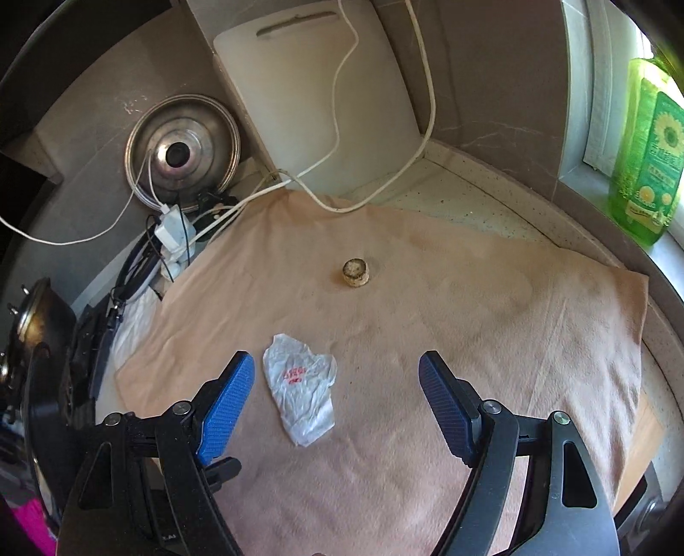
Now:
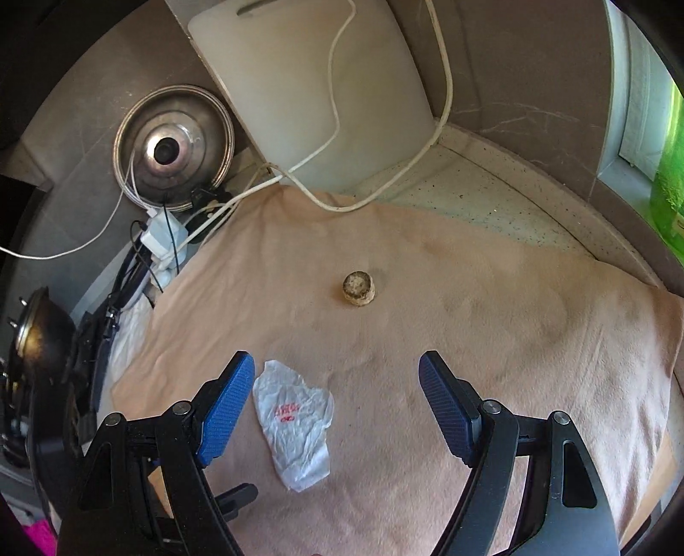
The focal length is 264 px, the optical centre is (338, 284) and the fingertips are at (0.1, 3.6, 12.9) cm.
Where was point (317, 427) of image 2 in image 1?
[322, 385]
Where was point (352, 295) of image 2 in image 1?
[351, 277]
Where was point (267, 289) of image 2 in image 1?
[274, 277]
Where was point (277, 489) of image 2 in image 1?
[285, 447]
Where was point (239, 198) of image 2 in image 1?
[246, 201]
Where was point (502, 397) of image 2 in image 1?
[479, 353]
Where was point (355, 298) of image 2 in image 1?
[353, 279]
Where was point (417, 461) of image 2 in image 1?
[411, 408]
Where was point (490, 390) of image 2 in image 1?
[469, 349]
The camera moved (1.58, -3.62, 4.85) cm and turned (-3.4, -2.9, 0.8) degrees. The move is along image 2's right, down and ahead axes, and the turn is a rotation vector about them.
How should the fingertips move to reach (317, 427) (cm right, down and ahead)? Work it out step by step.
In image 1: (322, 385)
Lens distortion: too large to triangulate
Estimated depth ≈ 19.6 cm
Right of the camera ≈ -1.7 cm
Down from the camera ≈ 11.9 cm
From the fingertips = (right, down, depth) - fingertips = (-1.7, 11.9, 19.6) - (0.1, 3.6, 12.9) = (-1.8, 8.3, 6.7) cm
Between the fingers? no
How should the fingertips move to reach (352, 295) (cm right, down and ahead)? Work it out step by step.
In image 1: (351, 277)
Lens distortion: small
Corrected for the turn = (351, 277) rotated by (3.4, 2.9, -0.8) degrees = (364, 261)
Disparity in y = 261 - 295 = -34 px
Pixels from centre = 261 - 284 = -23 px
Depth = (focal length * move down - pixels from centre * move ahead) / disparity = (264 * (-3.62) - (-23) * 4.85) / (-34) = (-955.68 - (-111.55)) / (-34) = -844.13 / (-34) = 24.8 cm
Right of the camera = (x - centre x) * depth / focal length = (352 - 338) * 24.8 / 264 = 1.3 cm
Down from the camera = (y - centre y) * depth / focal length = (295 - 284) * 24.8 / 264 = 1.0 cm
From the fingertips = (right, down, depth) - fingertips = (1.3, 1.0, 24.8) - (0.1, 3.6, 12.9) = (1.2, -2.6, 11.9) cm
Between the fingers? no
